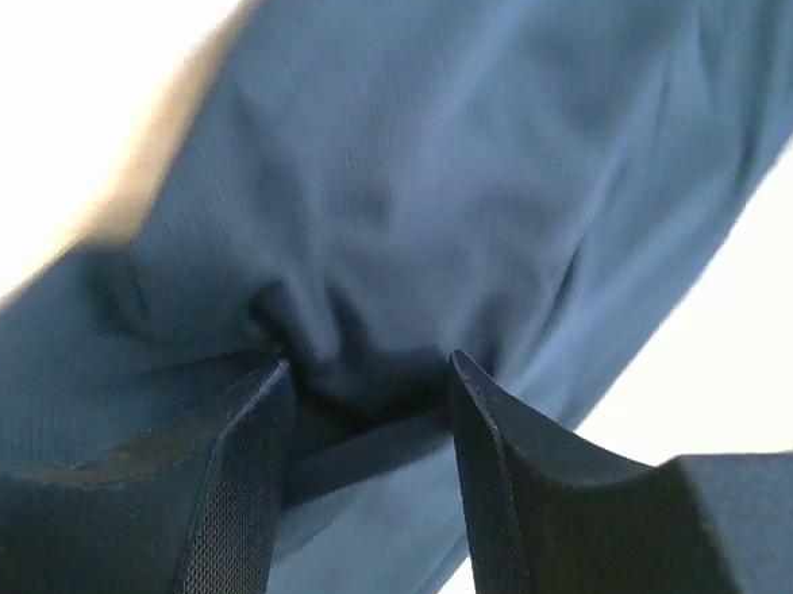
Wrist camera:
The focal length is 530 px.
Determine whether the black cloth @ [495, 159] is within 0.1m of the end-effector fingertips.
yep
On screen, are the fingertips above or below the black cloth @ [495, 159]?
below
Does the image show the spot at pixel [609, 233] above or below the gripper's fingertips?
above
